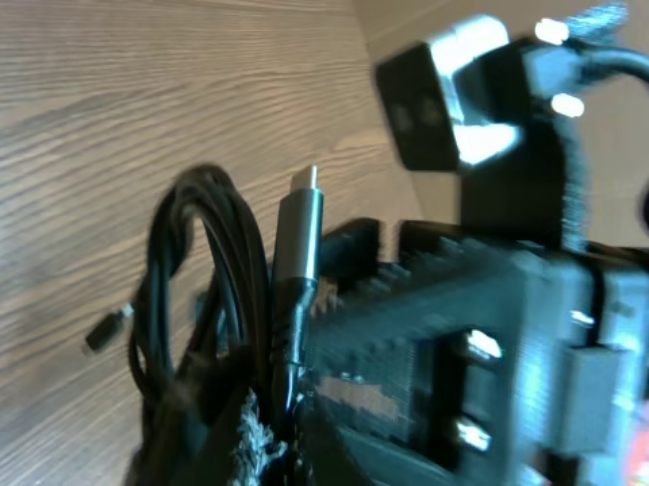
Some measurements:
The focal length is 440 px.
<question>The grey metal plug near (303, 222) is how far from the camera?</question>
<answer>108 mm</answer>
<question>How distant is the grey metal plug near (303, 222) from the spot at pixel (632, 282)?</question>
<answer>76 mm</answer>
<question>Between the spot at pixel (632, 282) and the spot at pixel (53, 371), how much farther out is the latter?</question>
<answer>177 mm</answer>
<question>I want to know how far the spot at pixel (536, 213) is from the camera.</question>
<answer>143 mm</answer>
